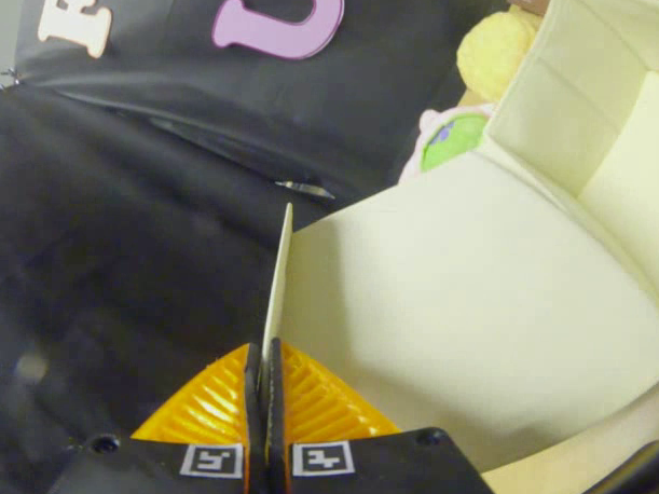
The surface at <104, 196> lies at roughly sixty-five centimetres from the camera.
The camera's distance to the surface at <361, 173> comes out to ninety-eight centimetres.
Looking at the surface at <401, 122> and the surface at <304, 402>, the one further back is the surface at <401, 122>.
In this photo, of the surface at <467, 17> and the surface at <279, 189>, the one closer to the camera is the surface at <467, 17>.
The surface at <328, 164> is at a depth of ninety-seven centimetres.
